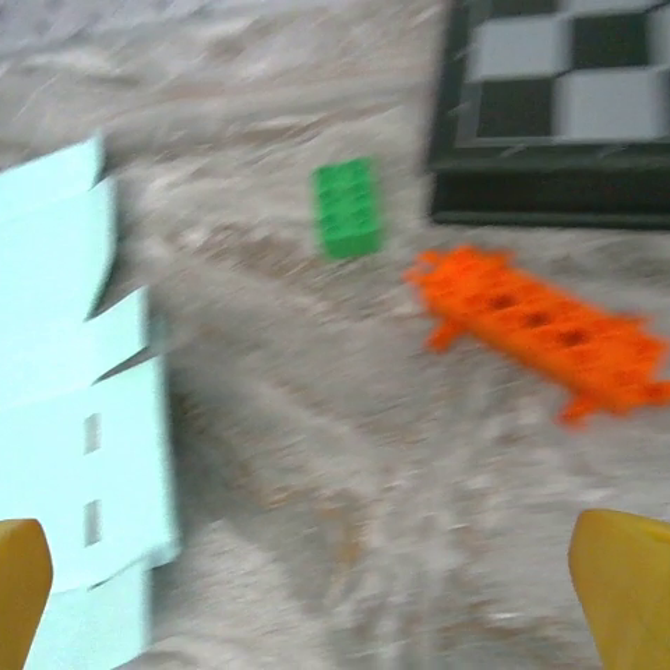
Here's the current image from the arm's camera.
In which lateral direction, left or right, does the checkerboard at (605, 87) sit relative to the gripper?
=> Right.
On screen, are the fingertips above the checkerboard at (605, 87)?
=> No.
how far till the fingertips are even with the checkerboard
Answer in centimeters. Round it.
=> 20 centimetres.
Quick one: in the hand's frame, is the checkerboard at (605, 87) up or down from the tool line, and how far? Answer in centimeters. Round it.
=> 7 centimetres up.
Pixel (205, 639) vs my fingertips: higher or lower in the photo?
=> Lower.
